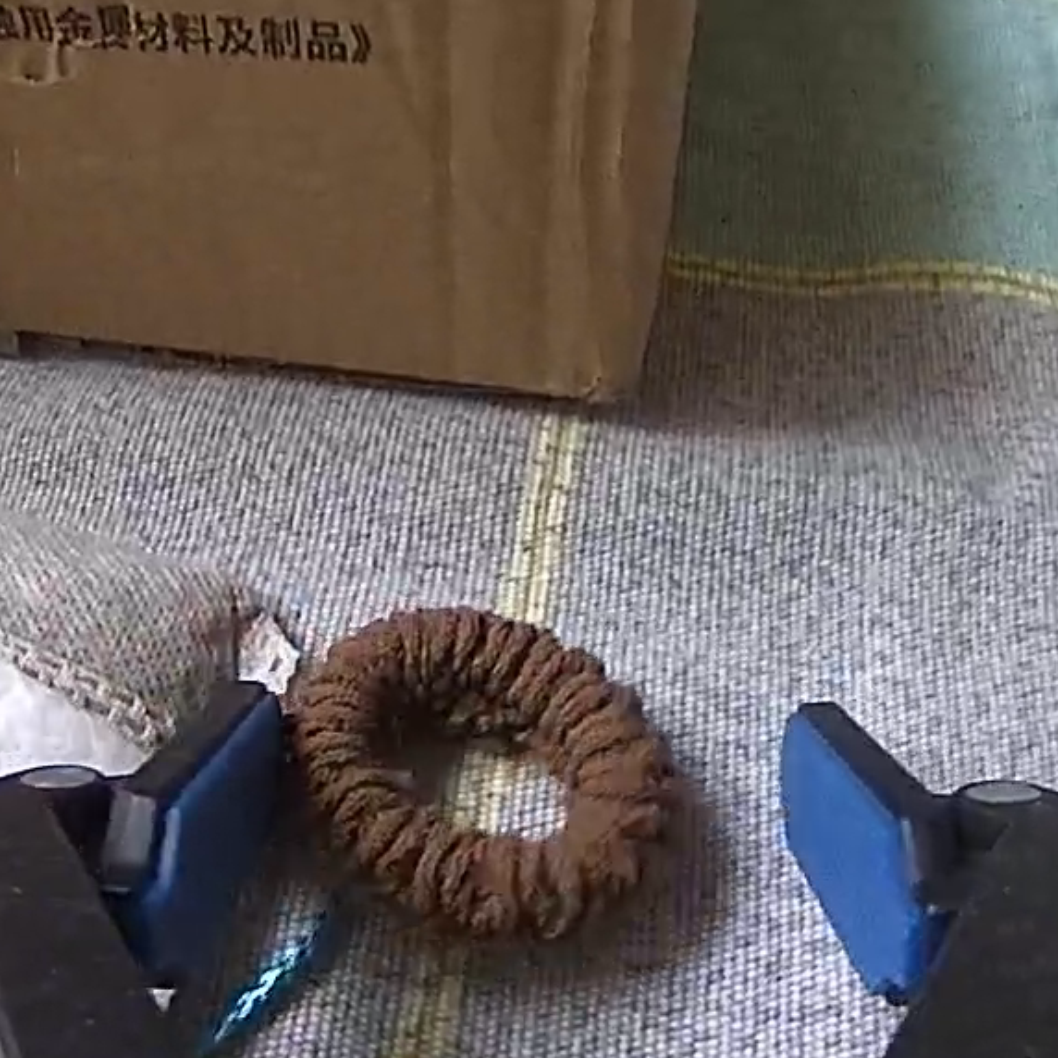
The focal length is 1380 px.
Question: How much is the distance from the brown scrunchie at (474, 672) to the open cardboard box at (215, 172)? In centimetres, please. Just the number.
Answer: 7.4

Question: How wide does the hand have to open to take the brown scrunchie? In centimetres, please. Just the number.
Answer: 4.4

Question: For my depth test, please say which of the open cardboard box and the brown scrunchie is the farther object.
Answer: open cardboard box

